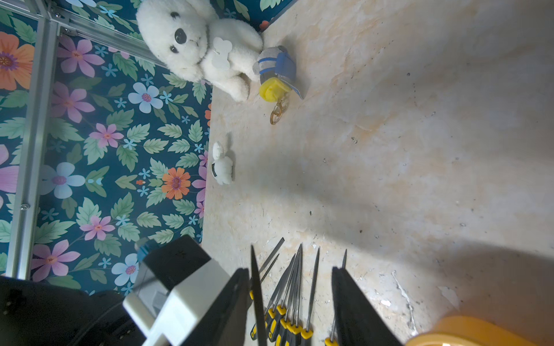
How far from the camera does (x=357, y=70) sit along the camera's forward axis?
268 mm

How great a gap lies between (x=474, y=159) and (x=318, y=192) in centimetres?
17.8

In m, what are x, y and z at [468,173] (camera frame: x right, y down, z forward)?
(0.166, 0.004, 0.176)

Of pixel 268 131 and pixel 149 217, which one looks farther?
pixel 149 217

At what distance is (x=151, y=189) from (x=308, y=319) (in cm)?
62.3

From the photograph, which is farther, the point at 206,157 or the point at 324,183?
the point at 206,157

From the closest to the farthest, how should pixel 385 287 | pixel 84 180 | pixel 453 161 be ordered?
pixel 453 161 → pixel 385 287 → pixel 84 180

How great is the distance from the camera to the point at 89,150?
559 mm

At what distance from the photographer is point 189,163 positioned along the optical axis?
2.381ft

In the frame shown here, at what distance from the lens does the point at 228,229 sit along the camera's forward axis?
0.513m

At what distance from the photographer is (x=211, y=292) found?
0.095m

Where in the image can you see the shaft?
[257, 299]

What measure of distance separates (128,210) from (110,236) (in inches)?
3.08

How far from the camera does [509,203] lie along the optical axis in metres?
0.157

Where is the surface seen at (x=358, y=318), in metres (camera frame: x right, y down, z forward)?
(0.023, 0.044, 0.061)

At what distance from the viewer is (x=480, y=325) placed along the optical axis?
0.150 meters

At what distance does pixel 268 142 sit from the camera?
1.339 feet

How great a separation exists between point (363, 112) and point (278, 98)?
16.5cm
